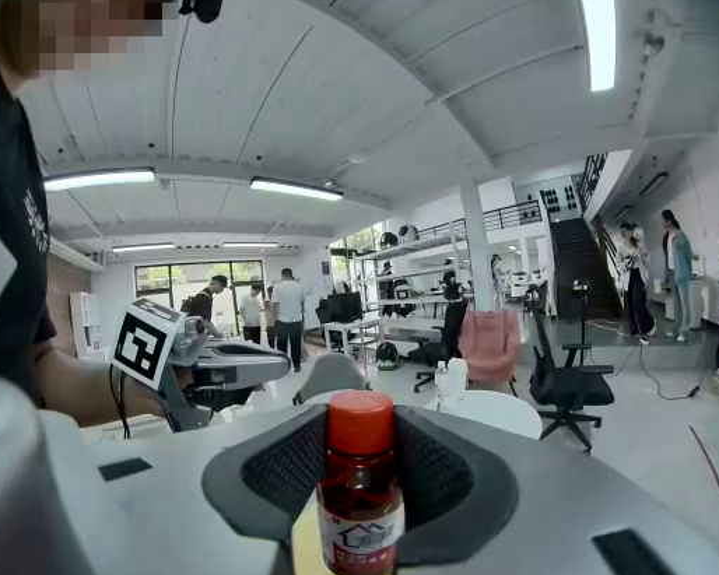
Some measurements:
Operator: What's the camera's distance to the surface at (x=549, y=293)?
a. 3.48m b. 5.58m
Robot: a.
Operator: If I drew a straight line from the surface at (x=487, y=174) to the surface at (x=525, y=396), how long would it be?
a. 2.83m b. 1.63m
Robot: a.
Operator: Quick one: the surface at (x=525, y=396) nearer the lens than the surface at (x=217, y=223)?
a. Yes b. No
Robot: a.
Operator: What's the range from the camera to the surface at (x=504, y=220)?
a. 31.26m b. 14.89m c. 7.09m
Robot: c.
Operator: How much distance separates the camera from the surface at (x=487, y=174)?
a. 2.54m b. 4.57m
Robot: a.
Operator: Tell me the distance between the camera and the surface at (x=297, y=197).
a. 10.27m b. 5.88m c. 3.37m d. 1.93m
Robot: c.
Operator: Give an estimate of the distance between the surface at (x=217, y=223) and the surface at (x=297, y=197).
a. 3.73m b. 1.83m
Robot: b.
